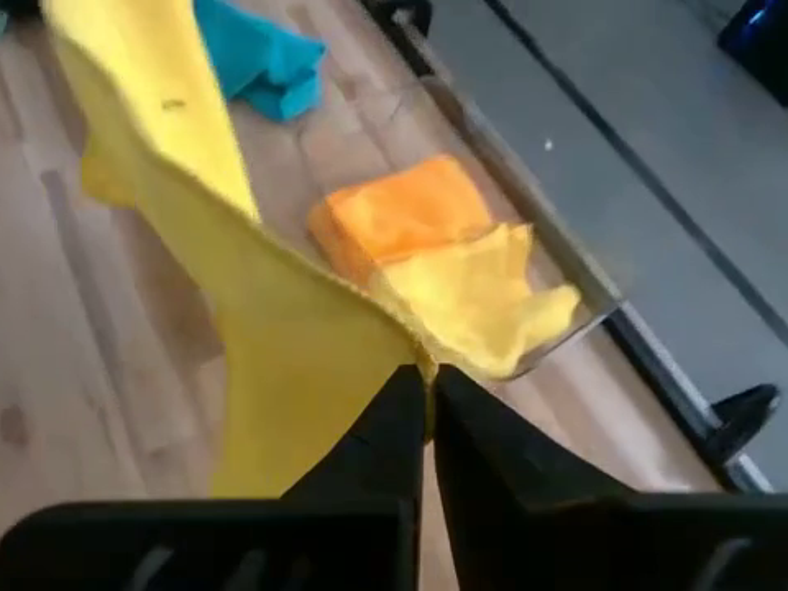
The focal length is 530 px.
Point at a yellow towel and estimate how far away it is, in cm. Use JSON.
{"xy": [457, 288], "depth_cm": 44.3}
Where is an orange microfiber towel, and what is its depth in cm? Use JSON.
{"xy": [394, 215], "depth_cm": 46.6}
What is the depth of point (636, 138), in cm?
207.1
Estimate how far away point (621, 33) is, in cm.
242.8
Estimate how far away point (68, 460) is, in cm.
36.4
